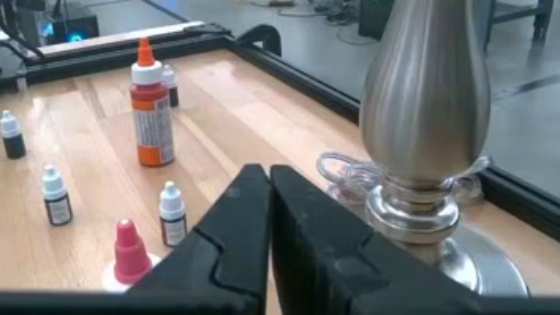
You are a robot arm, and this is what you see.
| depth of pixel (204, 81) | 26.4in |
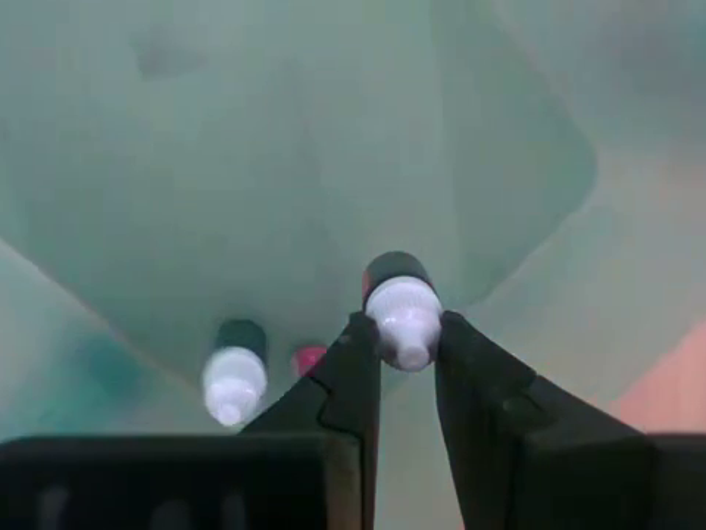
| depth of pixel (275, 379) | 7.0in |
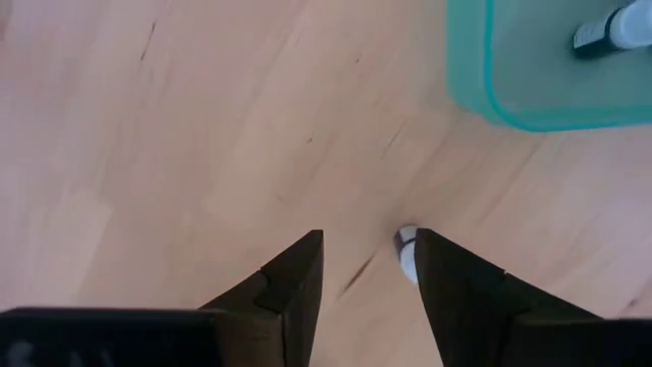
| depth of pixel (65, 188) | 7.4in |
